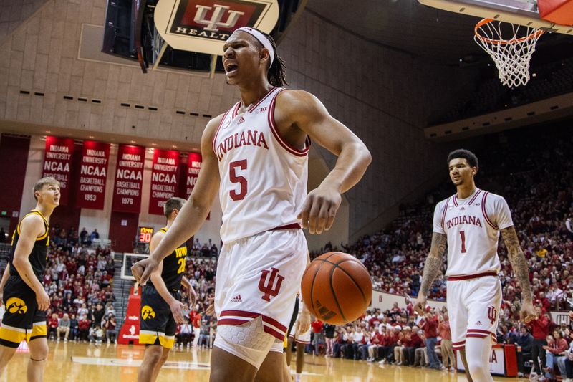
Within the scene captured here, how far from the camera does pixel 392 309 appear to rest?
67.4 feet

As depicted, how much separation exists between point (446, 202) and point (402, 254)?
70.5 feet

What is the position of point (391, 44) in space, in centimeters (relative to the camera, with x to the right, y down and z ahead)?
(554, -775, 3092)

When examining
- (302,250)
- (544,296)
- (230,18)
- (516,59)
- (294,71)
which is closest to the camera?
(302,250)

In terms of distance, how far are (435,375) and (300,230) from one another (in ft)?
36.0

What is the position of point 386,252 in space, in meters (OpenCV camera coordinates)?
(4.82, 2.97, 28.22)

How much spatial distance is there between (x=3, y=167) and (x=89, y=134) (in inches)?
183

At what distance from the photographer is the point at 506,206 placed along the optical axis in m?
5.27

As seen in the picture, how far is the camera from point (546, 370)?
12.0 metres

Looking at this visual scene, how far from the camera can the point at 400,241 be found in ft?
93.8

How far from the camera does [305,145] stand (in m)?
2.93

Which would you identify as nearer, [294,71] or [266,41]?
[266,41]

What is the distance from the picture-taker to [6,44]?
23.8 meters

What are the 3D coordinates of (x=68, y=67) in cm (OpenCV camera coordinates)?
(-933, -530, 2505)

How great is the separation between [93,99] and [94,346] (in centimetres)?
1289

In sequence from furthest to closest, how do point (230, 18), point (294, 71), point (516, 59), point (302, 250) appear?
point (294, 71) → point (230, 18) → point (516, 59) → point (302, 250)

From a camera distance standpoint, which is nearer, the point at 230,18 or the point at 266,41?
the point at 266,41

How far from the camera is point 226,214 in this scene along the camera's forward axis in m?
2.92

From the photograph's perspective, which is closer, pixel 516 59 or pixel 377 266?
pixel 516 59

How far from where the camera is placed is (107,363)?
431 inches

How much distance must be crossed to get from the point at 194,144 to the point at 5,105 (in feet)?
27.9

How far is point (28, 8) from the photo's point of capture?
901 inches

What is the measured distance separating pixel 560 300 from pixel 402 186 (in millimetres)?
16838
